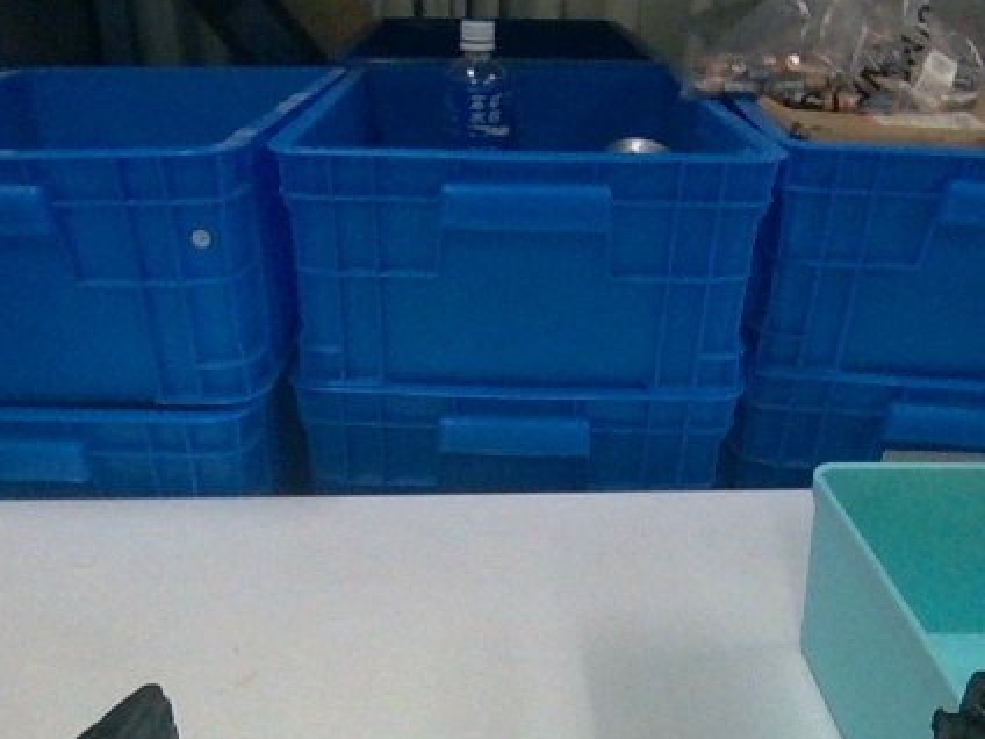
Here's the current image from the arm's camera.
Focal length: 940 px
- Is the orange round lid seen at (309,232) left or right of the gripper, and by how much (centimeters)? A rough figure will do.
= not in this picture
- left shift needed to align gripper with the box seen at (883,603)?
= no
